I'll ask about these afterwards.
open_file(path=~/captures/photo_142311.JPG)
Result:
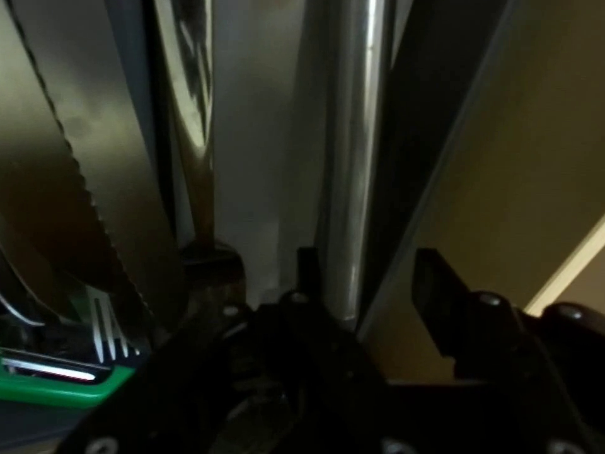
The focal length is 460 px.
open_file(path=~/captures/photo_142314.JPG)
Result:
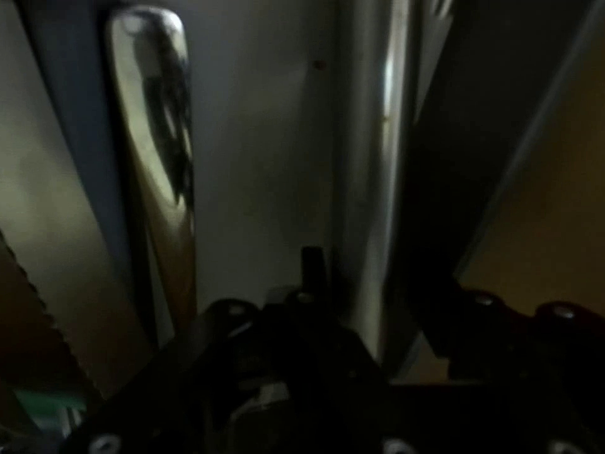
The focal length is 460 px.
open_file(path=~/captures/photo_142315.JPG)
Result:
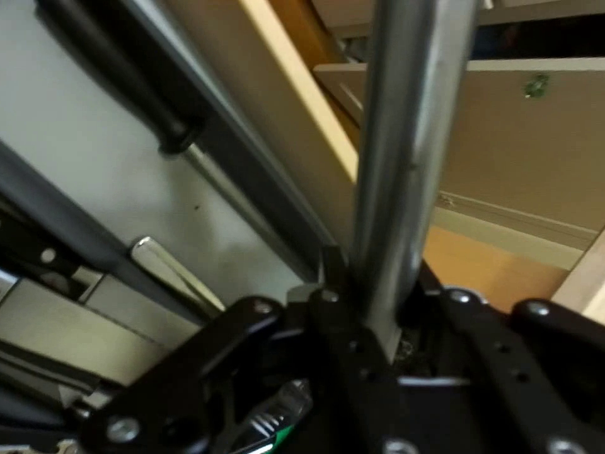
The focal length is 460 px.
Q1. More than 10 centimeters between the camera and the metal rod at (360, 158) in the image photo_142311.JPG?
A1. yes

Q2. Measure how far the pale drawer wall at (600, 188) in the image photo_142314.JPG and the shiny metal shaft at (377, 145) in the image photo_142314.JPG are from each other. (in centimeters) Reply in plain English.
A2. The real-world distance between the pale drawer wall at (600, 188) in the image photo_142314.JPG and the shiny metal shaft at (377, 145) in the image photo_142314.JPG is approximately 6 centimeters.

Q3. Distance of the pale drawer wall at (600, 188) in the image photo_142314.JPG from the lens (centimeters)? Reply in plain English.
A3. Looking through the camera, the pale drawer wall at (600, 188) in the image photo_142314.JPG is about 13 centimeters away.

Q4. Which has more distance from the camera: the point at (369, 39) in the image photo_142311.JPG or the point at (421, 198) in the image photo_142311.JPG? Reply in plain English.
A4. Between the point at (421, 198) in the image photo_142311.JPG and the point at (369, 39) in the image photo_142311.JPG, the object deeper in the scene is the point at (421, 198) in the image photo_142311.JPG.

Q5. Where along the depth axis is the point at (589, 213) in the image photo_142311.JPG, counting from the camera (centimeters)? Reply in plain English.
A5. The point at (589, 213) in the image photo_142311.JPG sits 15 centimeters from the camera.

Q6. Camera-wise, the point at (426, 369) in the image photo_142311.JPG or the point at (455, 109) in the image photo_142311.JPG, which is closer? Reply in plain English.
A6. Of the point at (426, 369) in the image photo_142311.JPG and the point at (455, 109) in the image photo_142311.JPG, the camera is closer to the point at (455, 109) in the image photo_142311.JPG.

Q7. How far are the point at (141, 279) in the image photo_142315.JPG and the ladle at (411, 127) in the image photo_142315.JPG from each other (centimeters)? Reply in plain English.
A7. The straight-line distance between the point at (141, 279) in the image photo_142315.JPG and the ladle at (411, 127) in the image photo_142315.JPG is 25 centimeters.

